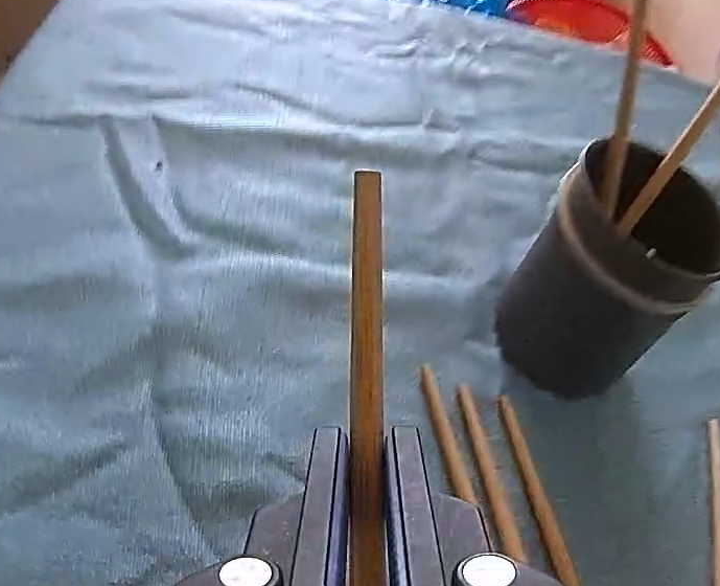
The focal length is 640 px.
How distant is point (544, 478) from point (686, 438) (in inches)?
3.61

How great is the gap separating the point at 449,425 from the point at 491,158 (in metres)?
0.20

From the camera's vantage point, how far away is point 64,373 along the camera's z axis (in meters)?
0.25

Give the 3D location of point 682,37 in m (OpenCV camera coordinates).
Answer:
(0.536, -0.423, 0.911)

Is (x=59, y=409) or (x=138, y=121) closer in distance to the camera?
(x=59, y=409)

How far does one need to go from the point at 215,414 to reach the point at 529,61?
1.325ft

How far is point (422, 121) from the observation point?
0.41 m

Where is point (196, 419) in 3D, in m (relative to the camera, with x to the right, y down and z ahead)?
(-0.066, 0.051, 0.250)

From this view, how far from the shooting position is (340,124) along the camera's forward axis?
391mm

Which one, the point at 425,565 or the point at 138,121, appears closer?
the point at 425,565

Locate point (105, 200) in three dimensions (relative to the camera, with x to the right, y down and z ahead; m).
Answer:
(-0.132, -0.047, 0.311)

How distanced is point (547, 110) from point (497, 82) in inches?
1.72

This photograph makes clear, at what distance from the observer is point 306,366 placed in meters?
0.28

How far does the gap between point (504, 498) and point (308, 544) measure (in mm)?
182

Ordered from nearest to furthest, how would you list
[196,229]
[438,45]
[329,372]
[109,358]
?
1. [109,358]
2. [329,372]
3. [196,229]
4. [438,45]

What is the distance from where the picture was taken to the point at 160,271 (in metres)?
0.29

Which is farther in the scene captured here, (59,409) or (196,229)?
(196,229)

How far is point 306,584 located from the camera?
3.20 inches

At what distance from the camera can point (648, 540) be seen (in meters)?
0.26

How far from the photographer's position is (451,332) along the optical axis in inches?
12.07

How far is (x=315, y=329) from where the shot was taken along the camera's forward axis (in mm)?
291

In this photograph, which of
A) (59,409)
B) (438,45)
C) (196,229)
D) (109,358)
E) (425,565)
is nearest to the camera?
(425,565)

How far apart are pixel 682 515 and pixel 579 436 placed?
67mm
